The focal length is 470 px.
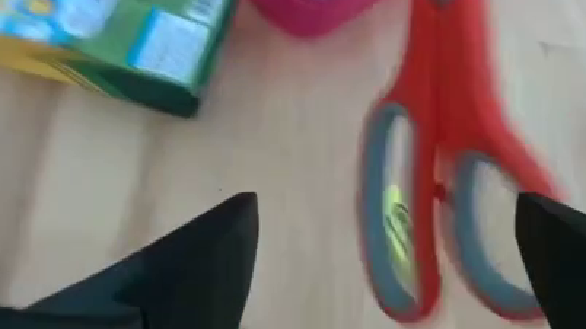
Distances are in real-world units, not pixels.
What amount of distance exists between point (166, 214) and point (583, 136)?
25.1 cm

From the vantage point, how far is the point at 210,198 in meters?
0.221

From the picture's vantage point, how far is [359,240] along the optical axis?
0.743ft

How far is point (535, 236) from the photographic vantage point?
3.68 inches

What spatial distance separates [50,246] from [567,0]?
1.211ft

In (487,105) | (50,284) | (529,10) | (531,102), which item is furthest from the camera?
(529,10)

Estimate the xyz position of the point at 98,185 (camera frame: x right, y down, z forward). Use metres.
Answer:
(-0.084, 0.009, 0.214)

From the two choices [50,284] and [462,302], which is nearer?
[50,284]

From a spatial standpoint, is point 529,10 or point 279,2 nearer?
point 279,2

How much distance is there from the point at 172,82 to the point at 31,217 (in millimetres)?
79

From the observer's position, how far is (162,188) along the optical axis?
0.718ft

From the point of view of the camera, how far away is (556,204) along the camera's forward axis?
0.092 meters

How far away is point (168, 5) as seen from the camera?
0.225m

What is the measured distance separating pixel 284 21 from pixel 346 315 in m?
0.155

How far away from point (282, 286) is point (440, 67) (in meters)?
0.129

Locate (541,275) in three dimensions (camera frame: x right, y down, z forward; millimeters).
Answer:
(50, 23, 92)

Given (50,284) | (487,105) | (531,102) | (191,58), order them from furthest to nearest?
(531,102), (191,58), (50,284), (487,105)

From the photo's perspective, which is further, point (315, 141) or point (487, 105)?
point (315, 141)

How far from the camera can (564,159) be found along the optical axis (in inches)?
10.67

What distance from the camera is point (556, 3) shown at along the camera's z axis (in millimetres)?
329

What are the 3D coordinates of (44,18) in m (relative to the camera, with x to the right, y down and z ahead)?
(-0.107, -0.063, 0.209)

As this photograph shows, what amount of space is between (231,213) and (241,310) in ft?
0.067

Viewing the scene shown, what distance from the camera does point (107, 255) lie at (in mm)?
204
